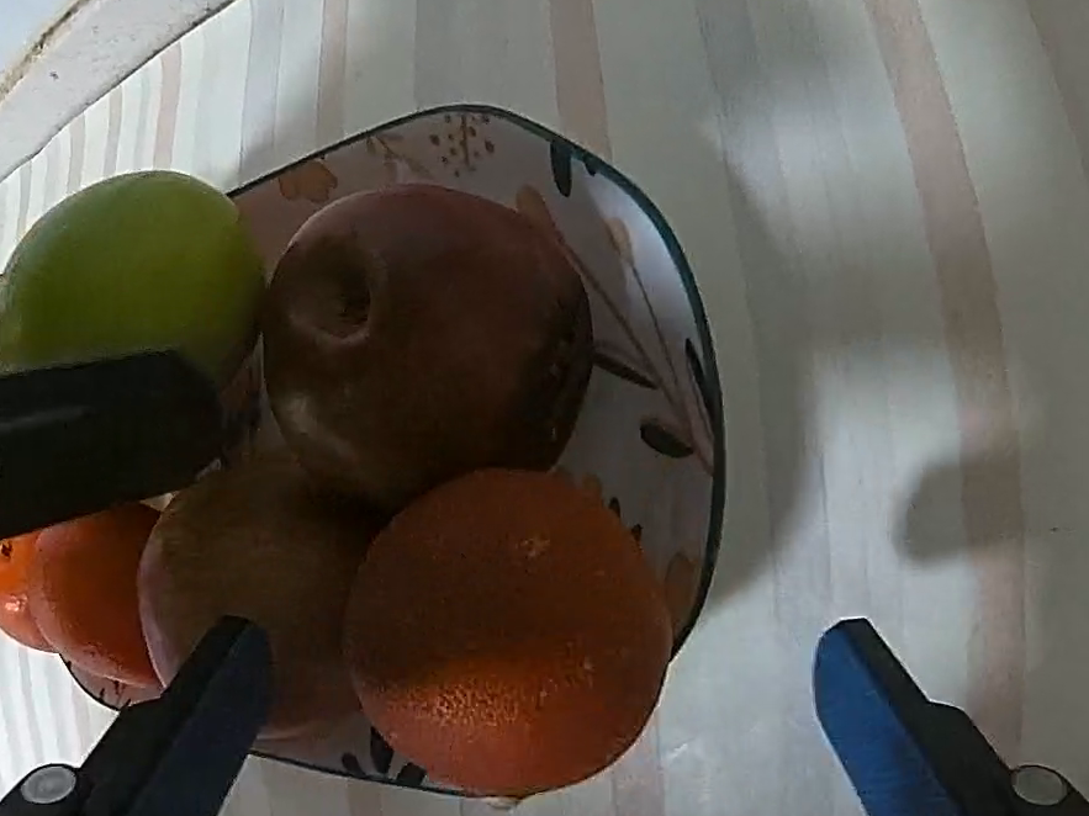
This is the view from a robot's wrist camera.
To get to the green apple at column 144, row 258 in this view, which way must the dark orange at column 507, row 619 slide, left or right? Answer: Left
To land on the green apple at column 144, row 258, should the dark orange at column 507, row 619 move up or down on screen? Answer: Up
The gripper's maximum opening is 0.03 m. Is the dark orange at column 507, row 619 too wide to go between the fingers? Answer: Yes
